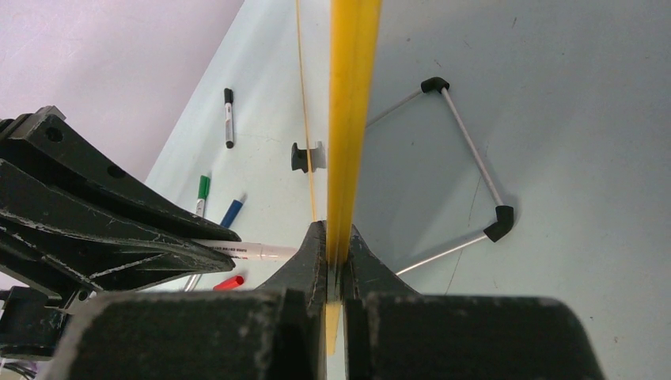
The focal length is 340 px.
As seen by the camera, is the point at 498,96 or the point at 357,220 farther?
the point at 357,220

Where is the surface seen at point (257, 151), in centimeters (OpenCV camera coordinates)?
(-10.8, -5.4, 45.7)

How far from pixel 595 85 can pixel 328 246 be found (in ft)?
0.733

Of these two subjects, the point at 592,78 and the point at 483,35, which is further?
the point at 483,35

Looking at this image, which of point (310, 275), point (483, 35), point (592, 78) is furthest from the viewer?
point (483, 35)

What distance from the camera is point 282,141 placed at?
16.89 inches

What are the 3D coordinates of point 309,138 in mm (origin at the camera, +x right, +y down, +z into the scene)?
(-33, -61, 393)

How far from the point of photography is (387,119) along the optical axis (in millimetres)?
326

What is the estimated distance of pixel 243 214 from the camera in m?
0.422

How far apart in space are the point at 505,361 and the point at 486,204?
0.223 meters

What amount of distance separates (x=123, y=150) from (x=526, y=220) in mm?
766

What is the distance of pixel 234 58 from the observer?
63.8 centimetres

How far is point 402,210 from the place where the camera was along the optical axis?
278 mm

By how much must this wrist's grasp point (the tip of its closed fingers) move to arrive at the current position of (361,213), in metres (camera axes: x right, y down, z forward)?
(0.021, 0.002, 0.154)

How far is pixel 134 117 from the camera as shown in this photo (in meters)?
0.704

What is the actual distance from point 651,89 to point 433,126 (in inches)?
5.42

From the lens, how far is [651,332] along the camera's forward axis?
6.43 inches

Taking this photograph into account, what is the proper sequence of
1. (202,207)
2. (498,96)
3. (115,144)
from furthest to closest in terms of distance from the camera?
(115,144) > (202,207) > (498,96)

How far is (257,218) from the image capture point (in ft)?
1.313

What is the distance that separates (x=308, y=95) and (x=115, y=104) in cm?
48.3

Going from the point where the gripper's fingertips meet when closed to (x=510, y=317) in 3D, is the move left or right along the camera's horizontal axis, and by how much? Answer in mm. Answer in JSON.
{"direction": "right", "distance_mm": 18}

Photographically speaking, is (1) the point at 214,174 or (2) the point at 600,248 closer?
(2) the point at 600,248

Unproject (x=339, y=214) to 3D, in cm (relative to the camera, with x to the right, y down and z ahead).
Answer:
(0.0, 0.6, 8.6)

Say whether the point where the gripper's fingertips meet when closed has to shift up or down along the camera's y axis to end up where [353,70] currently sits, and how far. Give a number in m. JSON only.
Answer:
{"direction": "up", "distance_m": 0.038}

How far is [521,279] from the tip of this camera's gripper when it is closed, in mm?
130

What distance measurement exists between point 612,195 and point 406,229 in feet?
0.430

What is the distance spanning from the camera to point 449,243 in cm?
24.2
